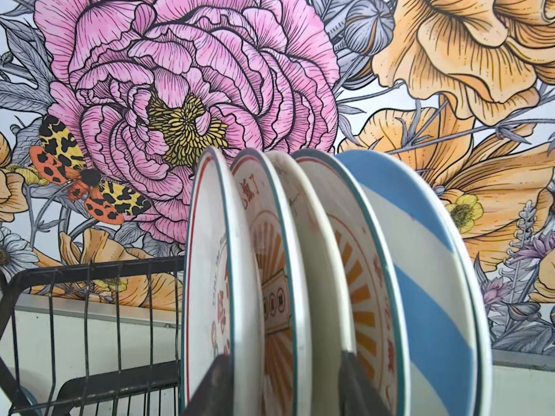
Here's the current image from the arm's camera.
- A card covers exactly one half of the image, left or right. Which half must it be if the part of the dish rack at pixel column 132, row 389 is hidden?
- left
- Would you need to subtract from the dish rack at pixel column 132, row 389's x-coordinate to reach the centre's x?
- no
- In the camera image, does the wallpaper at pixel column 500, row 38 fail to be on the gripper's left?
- yes
